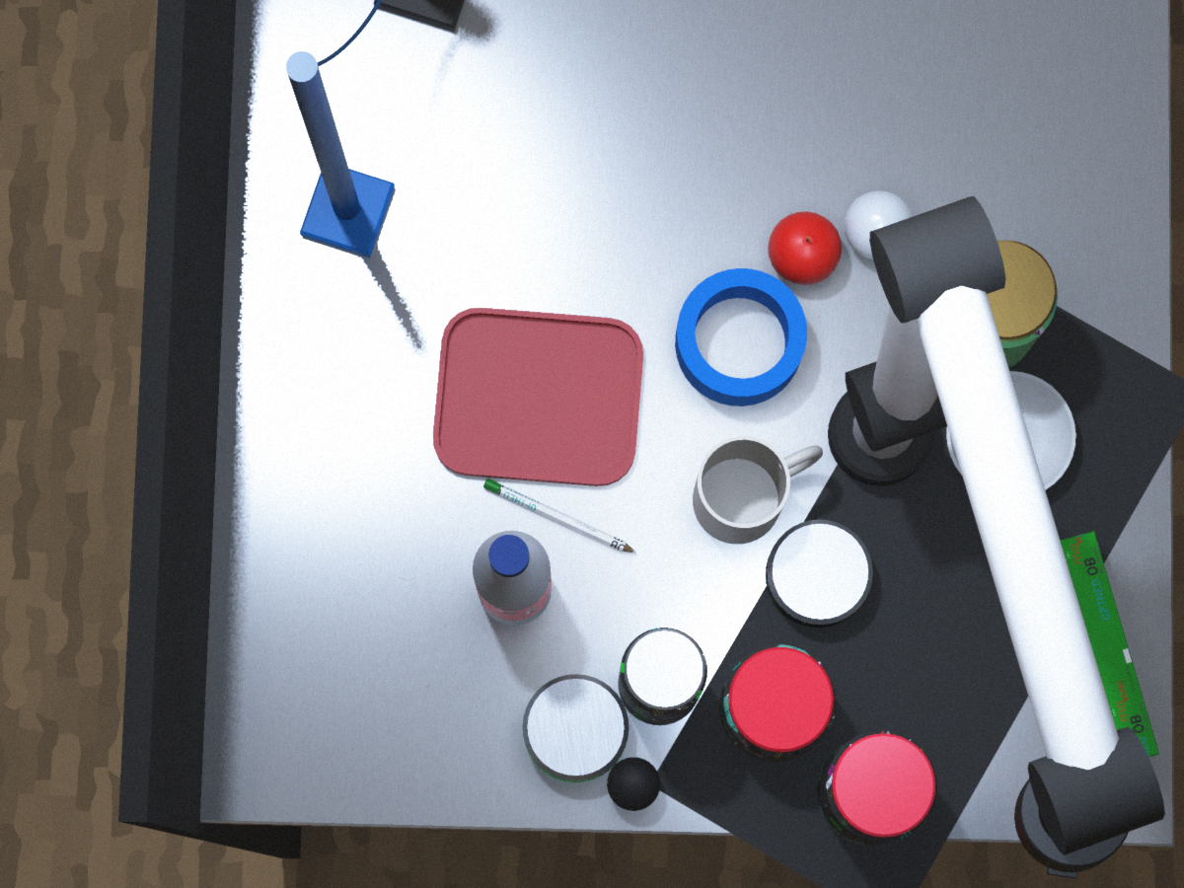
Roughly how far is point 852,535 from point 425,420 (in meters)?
0.36

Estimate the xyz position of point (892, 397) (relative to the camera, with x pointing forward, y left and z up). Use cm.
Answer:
(224.8, -22.1, 3.4)

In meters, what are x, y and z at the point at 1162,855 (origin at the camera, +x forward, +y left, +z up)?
(3.360, -0.627, -0.453)

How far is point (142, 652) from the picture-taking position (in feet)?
7.13

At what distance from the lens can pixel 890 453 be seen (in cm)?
244.5

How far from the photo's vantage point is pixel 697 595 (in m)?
2.49

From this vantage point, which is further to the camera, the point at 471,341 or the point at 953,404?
the point at 471,341

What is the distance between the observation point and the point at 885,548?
98.22 inches

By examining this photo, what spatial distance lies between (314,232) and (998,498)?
0.75m

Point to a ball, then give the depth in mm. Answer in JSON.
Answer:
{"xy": [633, 783], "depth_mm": 2421}

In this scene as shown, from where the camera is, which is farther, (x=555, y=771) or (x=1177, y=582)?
(x=1177, y=582)

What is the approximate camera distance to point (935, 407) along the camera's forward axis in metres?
2.30

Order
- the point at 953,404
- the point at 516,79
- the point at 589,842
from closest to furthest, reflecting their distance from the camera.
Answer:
the point at 953,404
the point at 516,79
the point at 589,842

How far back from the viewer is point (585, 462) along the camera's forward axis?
250.2 centimetres

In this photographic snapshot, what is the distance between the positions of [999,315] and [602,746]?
463 mm

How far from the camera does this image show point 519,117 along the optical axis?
2.55m

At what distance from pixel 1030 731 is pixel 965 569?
0.14 metres

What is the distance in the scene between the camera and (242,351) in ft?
8.26
